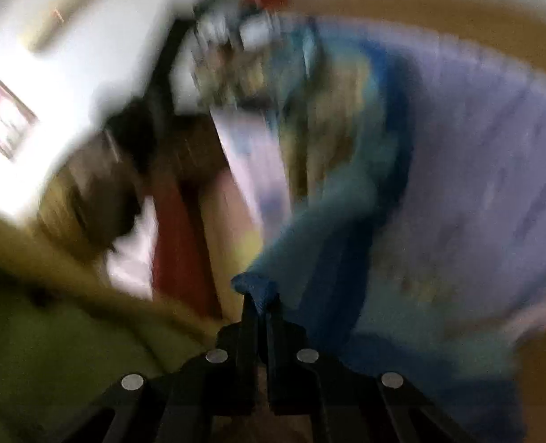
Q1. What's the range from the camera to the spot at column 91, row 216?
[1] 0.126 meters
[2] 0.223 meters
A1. [2]

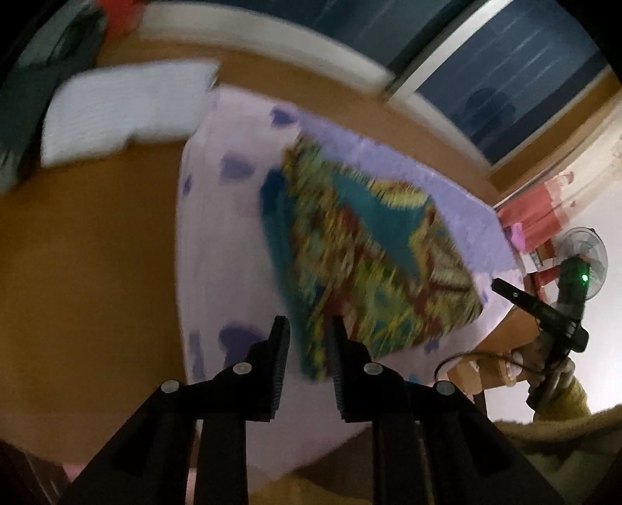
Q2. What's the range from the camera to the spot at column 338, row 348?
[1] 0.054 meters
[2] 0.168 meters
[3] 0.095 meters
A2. [3]

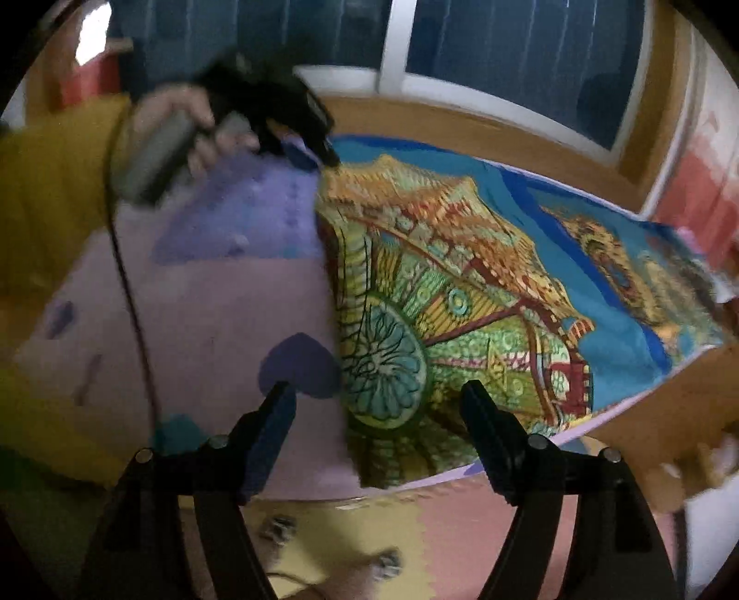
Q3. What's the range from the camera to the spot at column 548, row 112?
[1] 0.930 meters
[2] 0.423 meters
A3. [2]

